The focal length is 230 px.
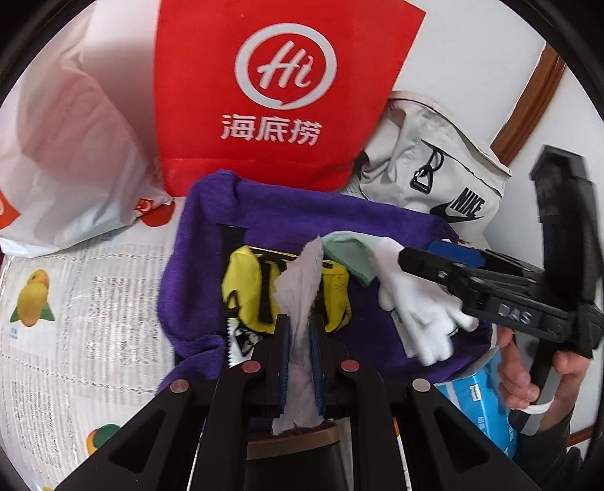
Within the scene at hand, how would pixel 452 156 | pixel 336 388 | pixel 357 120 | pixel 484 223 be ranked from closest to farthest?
pixel 336 388 < pixel 357 120 < pixel 452 156 < pixel 484 223

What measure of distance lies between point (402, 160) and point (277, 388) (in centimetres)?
29.4

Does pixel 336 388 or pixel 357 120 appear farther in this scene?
pixel 357 120

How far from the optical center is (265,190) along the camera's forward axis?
22.3 centimetres

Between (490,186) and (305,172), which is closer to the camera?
(305,172)

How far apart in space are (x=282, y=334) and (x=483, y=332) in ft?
0.884

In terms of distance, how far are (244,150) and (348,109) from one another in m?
0.112

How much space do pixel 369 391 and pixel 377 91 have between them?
24.4cm

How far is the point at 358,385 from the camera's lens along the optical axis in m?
0.065

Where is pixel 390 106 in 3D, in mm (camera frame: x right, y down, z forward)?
(118, -199, 230)

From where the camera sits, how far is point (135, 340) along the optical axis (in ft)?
0.480

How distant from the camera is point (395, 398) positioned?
63mm

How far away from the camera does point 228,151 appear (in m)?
0.204

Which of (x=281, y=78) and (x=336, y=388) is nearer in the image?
(x=336, y=388)

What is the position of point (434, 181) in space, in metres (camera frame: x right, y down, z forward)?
(0.182, -0.108, 0.258)

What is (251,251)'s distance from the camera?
182 mm

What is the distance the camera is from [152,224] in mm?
205

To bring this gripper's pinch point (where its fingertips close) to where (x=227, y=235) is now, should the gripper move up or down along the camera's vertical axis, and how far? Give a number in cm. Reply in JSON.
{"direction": "up", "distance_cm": 6.1}

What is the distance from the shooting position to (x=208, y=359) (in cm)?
13.4

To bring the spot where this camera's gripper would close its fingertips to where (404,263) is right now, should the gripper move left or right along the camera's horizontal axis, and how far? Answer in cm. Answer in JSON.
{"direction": "right", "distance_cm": 7.8}

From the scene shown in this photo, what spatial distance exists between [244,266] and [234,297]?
2.3cm

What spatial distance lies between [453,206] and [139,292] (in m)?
0.400

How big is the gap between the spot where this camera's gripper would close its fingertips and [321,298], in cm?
5.6

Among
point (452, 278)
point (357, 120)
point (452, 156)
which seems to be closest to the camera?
point (452, 278)

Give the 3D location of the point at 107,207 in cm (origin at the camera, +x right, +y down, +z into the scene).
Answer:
(-17.7, -5.1, 15.6)

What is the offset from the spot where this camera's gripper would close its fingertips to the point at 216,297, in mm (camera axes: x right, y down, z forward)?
(-62, -9, 37)

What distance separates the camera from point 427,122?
0.218m
